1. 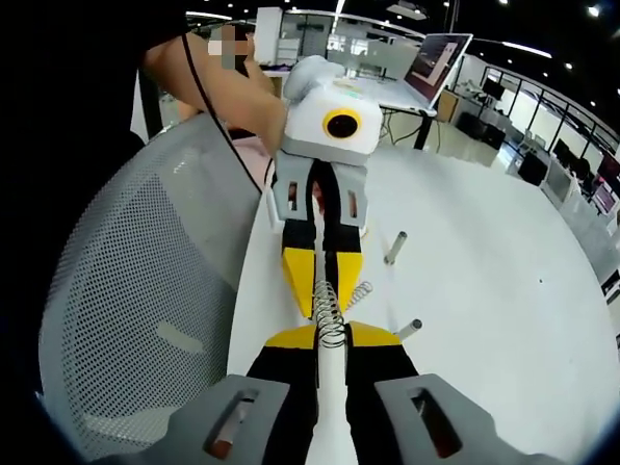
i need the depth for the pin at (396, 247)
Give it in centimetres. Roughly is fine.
The depth of the pin at (396, 247) is 27cm.

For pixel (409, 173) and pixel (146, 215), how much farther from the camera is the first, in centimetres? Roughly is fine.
Pixel (409, 173) sits deeper in the scene than pixel (146, 215), by 31cm.

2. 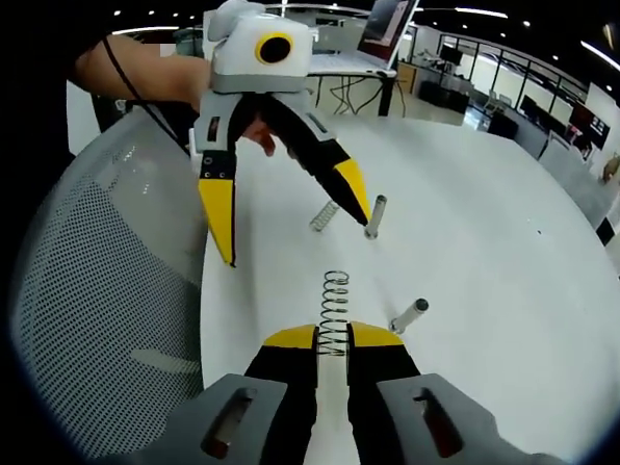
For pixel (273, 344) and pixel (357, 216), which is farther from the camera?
Between pixel (273, 344) and pixel (357, 216), the one lying at greater depth is pixel (357, 216).

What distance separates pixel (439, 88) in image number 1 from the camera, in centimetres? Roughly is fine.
The camera is separated from pixel (439, 88) in image number 1 by 37cm.

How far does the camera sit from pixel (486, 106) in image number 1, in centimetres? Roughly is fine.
The camera sees pixel (486, 106) in image number 1 at a depth of 311cm.

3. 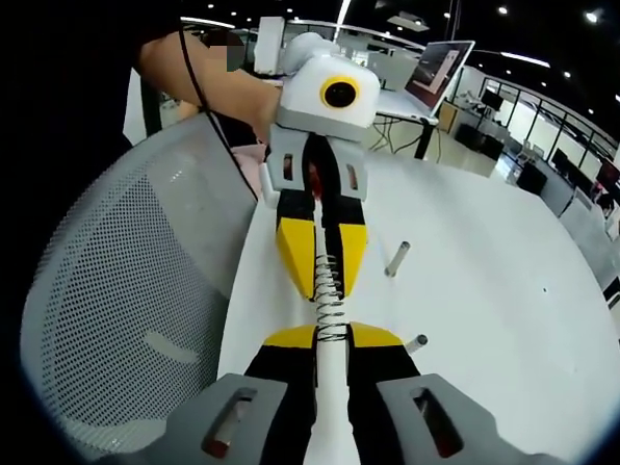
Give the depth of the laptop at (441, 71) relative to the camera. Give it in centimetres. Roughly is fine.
The distance from the camera to the laptop at (441, 71) is 38cm.

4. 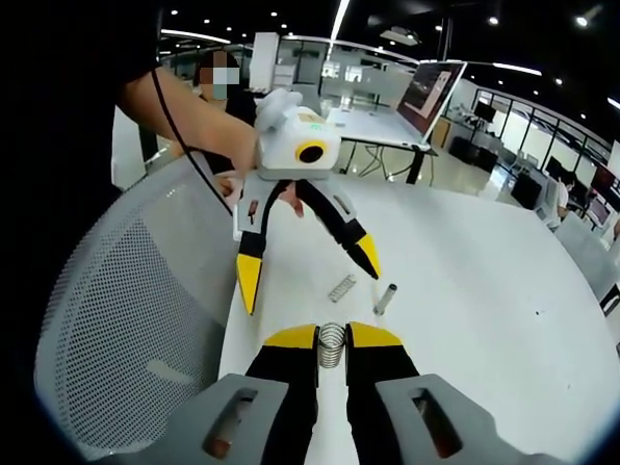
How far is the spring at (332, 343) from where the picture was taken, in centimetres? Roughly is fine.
As far as I can tell, the spring at (332, 343) is 11cm from the camera.

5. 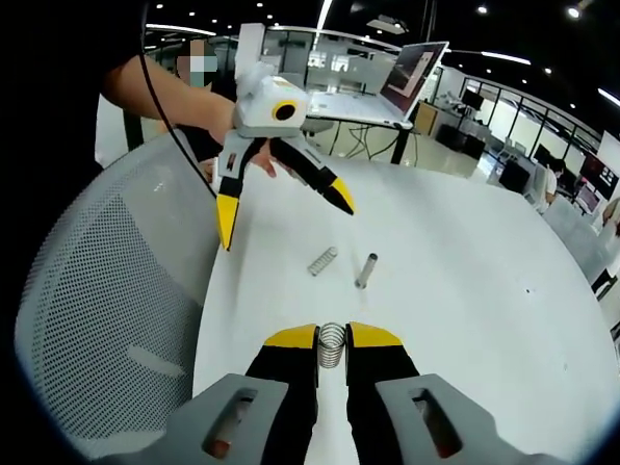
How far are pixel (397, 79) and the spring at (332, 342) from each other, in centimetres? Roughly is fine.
Between pixel (397, 79) and the spring at (332, 342), the distance is 72cm.

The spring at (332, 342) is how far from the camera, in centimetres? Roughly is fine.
In camera coordinates, the spring at (332, 342) has a depth of 11cm.

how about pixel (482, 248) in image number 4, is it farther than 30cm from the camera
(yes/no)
yes

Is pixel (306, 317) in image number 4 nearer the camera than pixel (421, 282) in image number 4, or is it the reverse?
For pixel (306, 317) in image number 4 versus pixel (421, 282) in image number 4, closer to the camera is pixel (306, 317) in image number 4.

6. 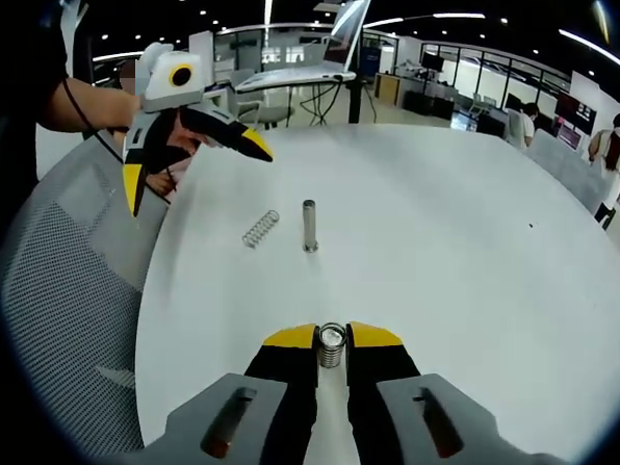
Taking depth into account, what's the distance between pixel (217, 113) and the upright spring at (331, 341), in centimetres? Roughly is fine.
The vector from pixel (217, 113) to the upright spring at (331, 341) has a length of 27cm.

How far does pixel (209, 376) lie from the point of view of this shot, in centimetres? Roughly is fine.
In camera coordinates, pixel (209, 376) has a depth of 13cm.

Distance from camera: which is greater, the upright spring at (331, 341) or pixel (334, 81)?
Given the upright spring at (331, 341) and pixel (334, 81), the farther one from the lens is pixel (334, 81).

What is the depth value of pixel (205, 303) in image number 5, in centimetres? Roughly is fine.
The image puts pixel (205, 303) in image number 5 at a depth of 24cm.

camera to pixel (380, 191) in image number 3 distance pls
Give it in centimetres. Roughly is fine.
The camera depth at pixel (380, 191) in image number 3 is 43cm.

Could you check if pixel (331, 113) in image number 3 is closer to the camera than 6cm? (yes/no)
no

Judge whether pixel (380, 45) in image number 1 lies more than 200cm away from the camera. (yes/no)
yes

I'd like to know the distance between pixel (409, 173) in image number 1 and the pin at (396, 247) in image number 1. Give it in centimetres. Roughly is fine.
The segment joining pixel (409, 173) in image number 1 and the pin at (396, 247) in image number 1 has a length of 30cm.

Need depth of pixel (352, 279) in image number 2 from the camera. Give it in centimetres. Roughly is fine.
Relative to the camera, pixel (352, 279) in image number 2 sits at a depth of 22cm.

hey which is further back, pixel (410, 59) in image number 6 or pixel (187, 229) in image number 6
For pixel (410, 59) in image number 6 versus pixel (187, 229) in image number 6, the deeper object is pixel (410, 59) in image number 6.

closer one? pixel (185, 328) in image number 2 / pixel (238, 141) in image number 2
Comparing pixel (185, 328) in image number 2 and pixel (238, 141) in image number 2, the smaller distance from the camera belongs to pixel (185, 328) in image number 2.

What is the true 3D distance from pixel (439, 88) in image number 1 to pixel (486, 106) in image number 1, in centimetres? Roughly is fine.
Pixel (439, 88) in image number 1 and pixel (486, 106) in image number 1 are 514cm apart.

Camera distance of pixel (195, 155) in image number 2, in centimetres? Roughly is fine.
The image puts pixel (195, 155) in image number 2 at a depth of 11cm.

